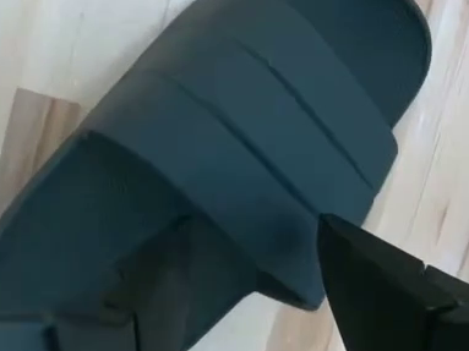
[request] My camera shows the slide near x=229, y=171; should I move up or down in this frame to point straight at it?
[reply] Needs to go up.
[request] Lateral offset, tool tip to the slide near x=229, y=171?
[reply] About 8 mm left.
